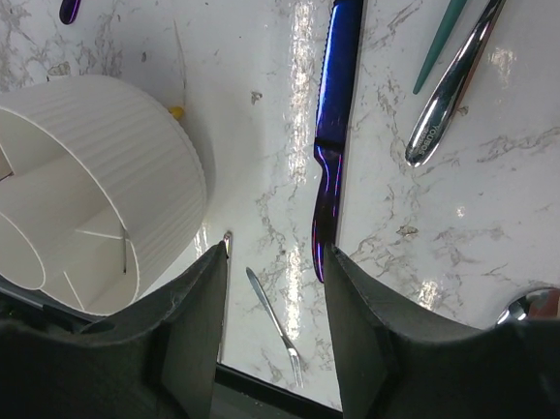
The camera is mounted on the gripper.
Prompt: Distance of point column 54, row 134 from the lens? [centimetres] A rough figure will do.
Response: 18 cm.

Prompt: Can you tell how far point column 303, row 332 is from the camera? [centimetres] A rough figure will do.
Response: 33 cm.

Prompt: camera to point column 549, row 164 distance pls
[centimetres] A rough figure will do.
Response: 19 cm.

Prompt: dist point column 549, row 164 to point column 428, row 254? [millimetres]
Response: 85 mm.

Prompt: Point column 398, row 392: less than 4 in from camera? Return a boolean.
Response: True

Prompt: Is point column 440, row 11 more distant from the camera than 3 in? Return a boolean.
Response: True

